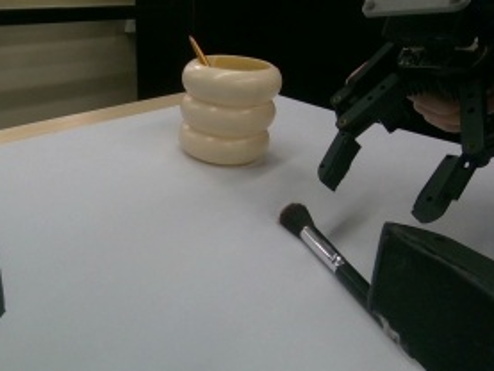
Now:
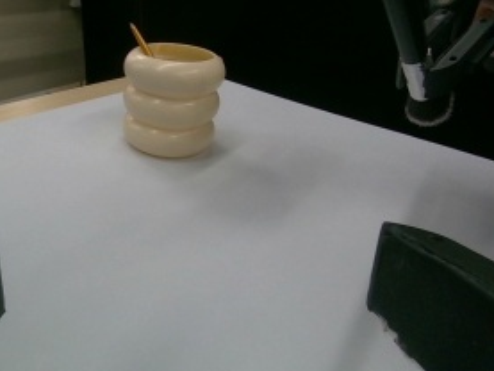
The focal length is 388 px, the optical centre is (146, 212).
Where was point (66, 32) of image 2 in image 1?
[121, 56]
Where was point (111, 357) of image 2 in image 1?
[166, 344]
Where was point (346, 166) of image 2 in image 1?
[410, 178]
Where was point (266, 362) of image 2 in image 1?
[325, 361]
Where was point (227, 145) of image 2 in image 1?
[282, 155]
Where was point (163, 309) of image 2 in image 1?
[217, 303]
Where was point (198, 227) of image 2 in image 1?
[253, 230]
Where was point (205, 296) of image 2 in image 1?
[261, 294]
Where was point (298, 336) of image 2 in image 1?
[359, 338]
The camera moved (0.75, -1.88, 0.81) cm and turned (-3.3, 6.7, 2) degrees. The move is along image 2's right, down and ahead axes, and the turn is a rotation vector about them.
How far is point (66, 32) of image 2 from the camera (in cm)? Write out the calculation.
In image 1: (121, 56)
Lens distortion: small
Without the rotation = (121, 56) rotated by (3.3, -6.7, -2) degrees = (68, 29)
Parallax in y = 29 − 32 = -3 px, too small to triangulate
Depth by eye ≈ 175.5 cm
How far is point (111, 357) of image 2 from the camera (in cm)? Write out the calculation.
In image 1: (166, 344)
Lens distortion: small
Without the rotation = (166, 344) rotated by (3.3, -6.7, -2) degrees = (125, 320)
Parallax in y = 320 − 357 = -37 px
Pixels from centre = 320 − 212 = 108 px
Depth = (focal length × move down − pixels from centre × move ahead) ÷ parallax = (388 × (-1.88) − 108 × 0.81) ÷ (-37) = (-729.44 − 87.48) ÷ (-37) = -816.92 ÷ (-37) = 22.1 cm
